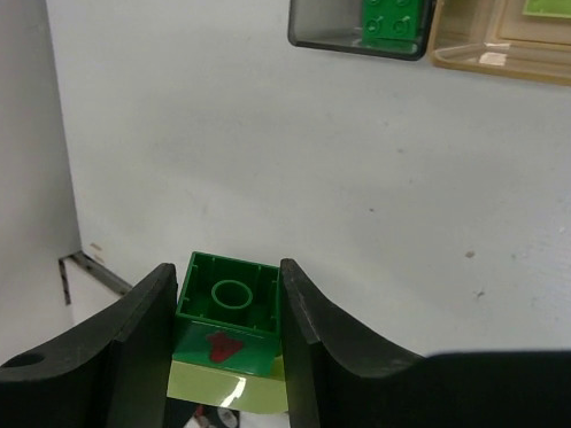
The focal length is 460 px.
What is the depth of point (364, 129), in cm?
30.9
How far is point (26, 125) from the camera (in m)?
0.66
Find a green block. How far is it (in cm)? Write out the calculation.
Location: (228, 311)
Edges: (221, 367), (240, 260)
Apparent span = √((240 − 221)² + (367 − 260)²) = 109 px
Real span ≈ 3.5 cm
Distance = focal length × real span ÷ apparent span = 460 × 3.5 ÷ 109 = 14.8 cm
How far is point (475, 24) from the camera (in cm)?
24.4
